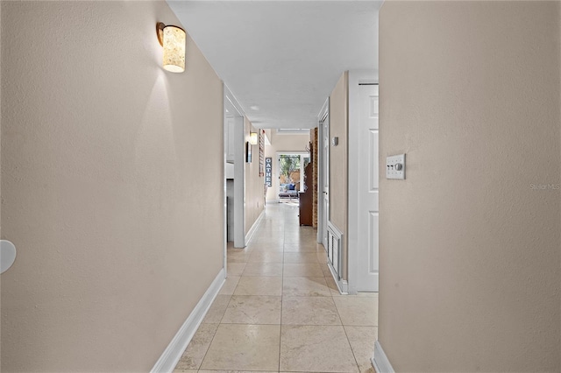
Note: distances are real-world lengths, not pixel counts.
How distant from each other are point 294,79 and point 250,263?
2.23 metres

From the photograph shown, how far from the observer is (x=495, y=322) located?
0.72 metres

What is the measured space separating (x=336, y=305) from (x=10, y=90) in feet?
7.93

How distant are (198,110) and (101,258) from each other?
1.41 meters

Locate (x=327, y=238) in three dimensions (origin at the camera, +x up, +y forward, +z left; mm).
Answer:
(-684, 3711, -615)

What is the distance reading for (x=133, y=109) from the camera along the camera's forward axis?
1.25 meters

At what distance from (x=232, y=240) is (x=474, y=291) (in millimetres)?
4163

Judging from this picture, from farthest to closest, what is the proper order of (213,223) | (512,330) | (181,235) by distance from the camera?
(213,223) > (181,235) > (512,330)

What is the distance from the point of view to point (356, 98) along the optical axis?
260 centimetres

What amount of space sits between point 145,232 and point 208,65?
5.44ft

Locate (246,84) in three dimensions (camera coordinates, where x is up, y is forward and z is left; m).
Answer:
(1.09, 3.03, 0.36)

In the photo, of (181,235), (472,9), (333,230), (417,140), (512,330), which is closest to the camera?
(512,330)

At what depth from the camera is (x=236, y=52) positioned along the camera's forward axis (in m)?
2.22

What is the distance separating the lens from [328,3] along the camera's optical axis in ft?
5.25

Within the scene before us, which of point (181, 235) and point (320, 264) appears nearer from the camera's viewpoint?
point (181, 235)

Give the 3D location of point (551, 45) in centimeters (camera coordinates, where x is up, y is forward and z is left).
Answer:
(29, 57, -55)

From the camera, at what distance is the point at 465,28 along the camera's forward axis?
0.83m

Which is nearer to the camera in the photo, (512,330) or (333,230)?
(512,330)

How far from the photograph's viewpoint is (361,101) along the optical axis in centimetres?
262

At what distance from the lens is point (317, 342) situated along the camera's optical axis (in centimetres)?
186

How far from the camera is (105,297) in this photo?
3.49ft

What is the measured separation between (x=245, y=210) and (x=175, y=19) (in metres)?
3.13

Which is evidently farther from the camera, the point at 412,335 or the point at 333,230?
the point at 333,230
